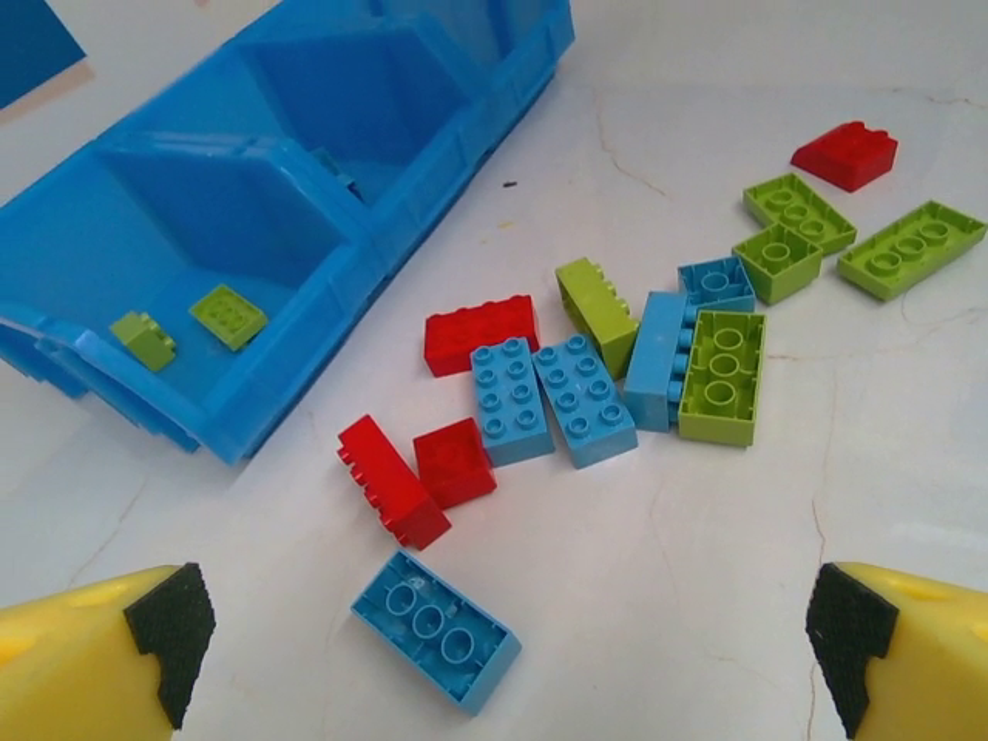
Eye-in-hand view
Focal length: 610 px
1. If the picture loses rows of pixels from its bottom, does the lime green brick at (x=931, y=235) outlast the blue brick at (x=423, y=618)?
Yes.
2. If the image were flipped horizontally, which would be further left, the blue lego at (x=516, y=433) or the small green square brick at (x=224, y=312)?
The blue lego.
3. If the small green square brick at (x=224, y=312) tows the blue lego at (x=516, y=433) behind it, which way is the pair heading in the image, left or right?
Left.
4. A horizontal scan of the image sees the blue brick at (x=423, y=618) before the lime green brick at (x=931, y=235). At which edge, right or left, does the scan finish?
Right.
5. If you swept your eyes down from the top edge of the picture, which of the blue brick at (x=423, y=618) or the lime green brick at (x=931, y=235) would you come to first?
The lime green brick.
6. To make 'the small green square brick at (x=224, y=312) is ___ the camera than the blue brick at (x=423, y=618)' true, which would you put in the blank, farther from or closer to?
Farther from.
